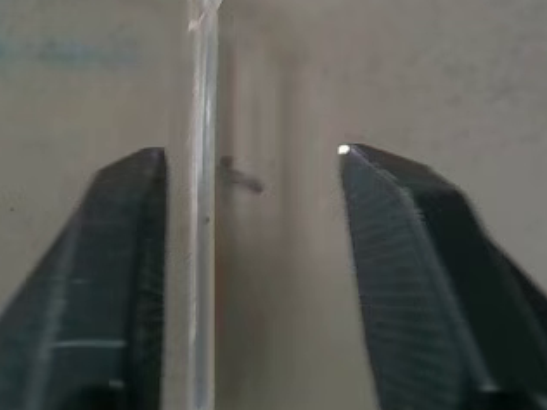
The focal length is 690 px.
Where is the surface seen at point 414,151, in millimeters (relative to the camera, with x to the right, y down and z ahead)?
(25, -10, 127)

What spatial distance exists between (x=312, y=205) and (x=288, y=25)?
36 mm

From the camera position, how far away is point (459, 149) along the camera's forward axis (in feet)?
0.42

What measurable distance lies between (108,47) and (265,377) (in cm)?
6.2

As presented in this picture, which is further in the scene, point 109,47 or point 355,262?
point 109,47

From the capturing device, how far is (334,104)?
126 millimetres

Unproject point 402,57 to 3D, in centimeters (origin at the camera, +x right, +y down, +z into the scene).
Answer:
(2.5, -2.9, 13.4)

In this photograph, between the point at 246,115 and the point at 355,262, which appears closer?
the point at 355,262

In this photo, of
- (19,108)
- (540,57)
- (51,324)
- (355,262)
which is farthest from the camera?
(540,57)

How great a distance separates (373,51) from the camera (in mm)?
133

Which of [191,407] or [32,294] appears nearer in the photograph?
[32,294]

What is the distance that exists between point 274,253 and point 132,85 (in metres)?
0.04

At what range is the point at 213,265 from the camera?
0.11 m

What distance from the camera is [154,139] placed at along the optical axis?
11.5 cm

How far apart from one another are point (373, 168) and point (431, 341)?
0.087 ft

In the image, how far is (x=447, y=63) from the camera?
0.14 m

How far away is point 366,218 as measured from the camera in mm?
88

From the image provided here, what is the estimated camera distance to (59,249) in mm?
70

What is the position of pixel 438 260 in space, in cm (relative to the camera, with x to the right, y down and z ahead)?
(1.6, 0.5, 7.1)

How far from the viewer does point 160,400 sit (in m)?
0.07

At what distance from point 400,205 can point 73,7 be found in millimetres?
73

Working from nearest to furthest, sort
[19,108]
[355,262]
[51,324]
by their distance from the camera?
[51,324], [355,262], [19,108]
